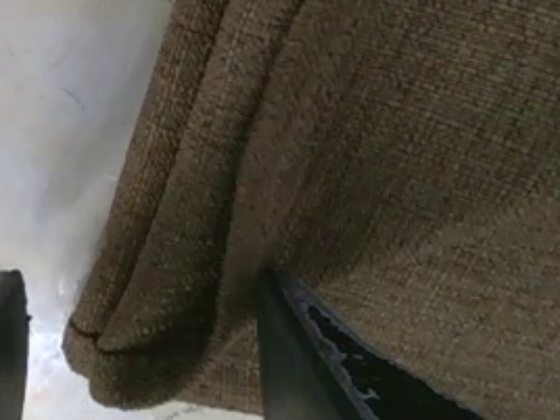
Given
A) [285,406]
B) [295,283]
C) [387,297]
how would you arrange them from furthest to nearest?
[387,297], [295,283], [285,406]

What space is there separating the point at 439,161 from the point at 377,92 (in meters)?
0.01

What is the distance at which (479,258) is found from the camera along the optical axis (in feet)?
0.50

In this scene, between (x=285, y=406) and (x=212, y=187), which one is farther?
(x=212, y=187)

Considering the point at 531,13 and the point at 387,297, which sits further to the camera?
the point at 387,297

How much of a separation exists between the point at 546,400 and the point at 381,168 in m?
0.06

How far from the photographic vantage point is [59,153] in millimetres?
146

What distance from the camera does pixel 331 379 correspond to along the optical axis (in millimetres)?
98

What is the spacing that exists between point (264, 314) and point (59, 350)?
0.05 meters

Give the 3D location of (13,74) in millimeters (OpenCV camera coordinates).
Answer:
(-42, -21, 139)

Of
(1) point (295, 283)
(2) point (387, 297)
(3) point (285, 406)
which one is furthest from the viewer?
(2) point (387, 297)

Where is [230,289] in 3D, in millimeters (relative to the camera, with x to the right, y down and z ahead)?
(-9, 13, 152)

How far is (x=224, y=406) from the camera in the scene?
17.4 centimetres

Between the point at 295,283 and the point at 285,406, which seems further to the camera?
the point at 295,283

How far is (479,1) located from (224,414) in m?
0.10

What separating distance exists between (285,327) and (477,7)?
0.170 ft

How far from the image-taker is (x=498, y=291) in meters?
0.16

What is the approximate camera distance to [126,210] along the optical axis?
14.5 cm

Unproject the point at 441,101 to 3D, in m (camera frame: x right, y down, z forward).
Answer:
(0.023, -0.016, 0.136)

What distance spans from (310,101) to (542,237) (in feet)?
0.15

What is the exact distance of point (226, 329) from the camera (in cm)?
15.7

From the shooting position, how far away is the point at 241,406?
0.571 ft

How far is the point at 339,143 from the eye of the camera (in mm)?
140
